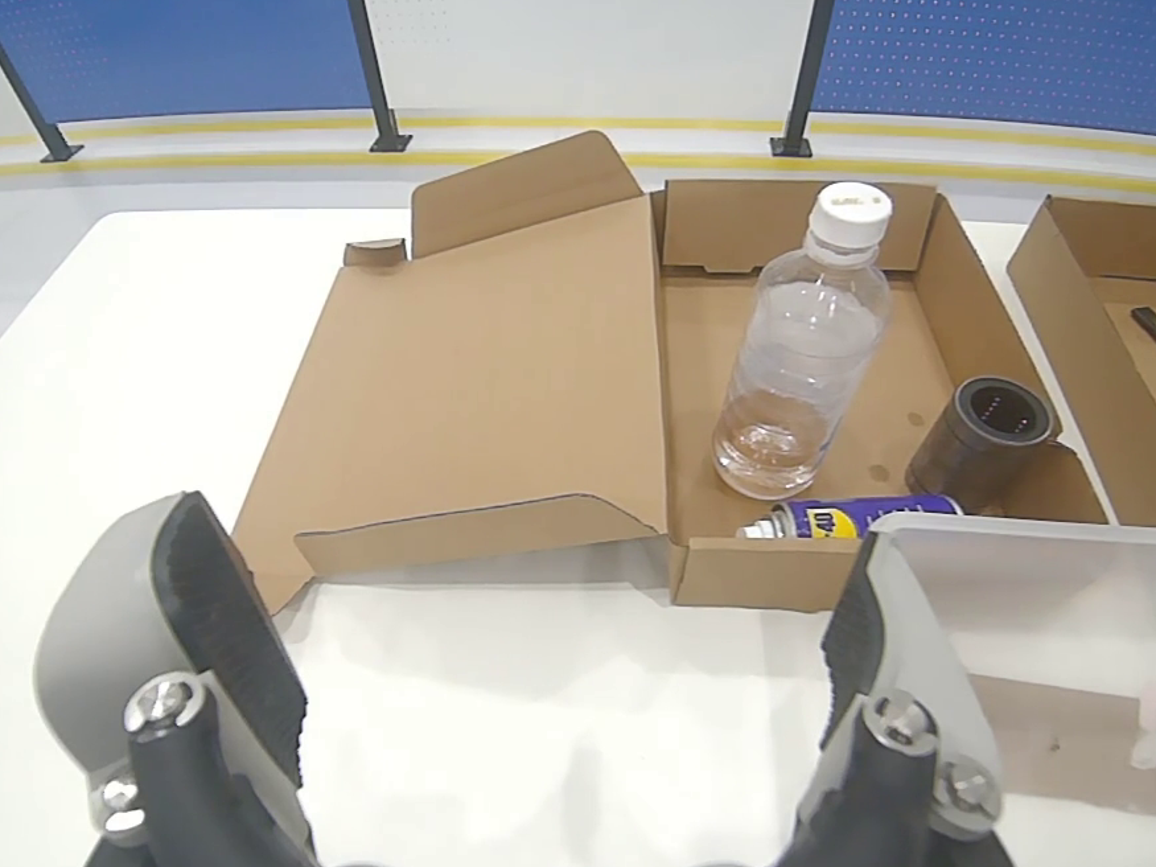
If you stood in front of the camera, facing it, which way, right or left, would you turn your head to look straight at the bottle seen at 813,336?
Answer: Left.
If an object sitting exactly at the photo's centre swapped places with the black cylinder seen at 995,423, which way would that object move, left or right?
Answer: Right.
A person facing toward the camera: which side of the bottle seen at 813,336 is the black cylinder seen at 995,423 on for them, left or right?
Answer: Left.
